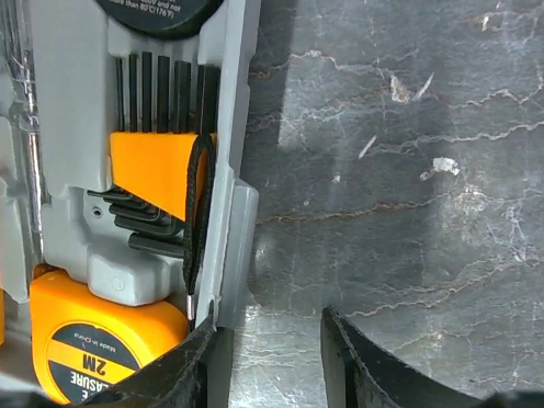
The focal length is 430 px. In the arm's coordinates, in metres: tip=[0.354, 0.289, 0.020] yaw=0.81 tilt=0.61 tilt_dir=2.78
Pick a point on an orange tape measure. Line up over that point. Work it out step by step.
Orange tape measure: pixel (99, 346)
Going straight down, the gripper lands at: (281, 306)
Gap right in the picture ≈ -0.057 m
Gap up in the picture ≈ -0.008 m
Picture right, in the arm's axes = (cos(yaw), sin(yaw)) = (cos(0.81), sin(0.81)) = (0.689, 0.724)
Picture up, in the arm's axes = (-sin(yaw), cos(yaw)) = (-0.724, 0.689)
Move = gap right × picture right + gap up × picture up = -0.057 × (0.689, 0.724) + (-0.008) × (-0.724, 0.689) = (-0.033, -0.047) m
Target = tip + move = (0.354, 0.289) + (-0.033, -0.047) = (0.321, 0.242) m
Length of the move = √((-0.033)² + (-0.047)²) = 0.057 m
Lined up before moving (within 0.02 m)? 0.057 ≥ 0.02, so no
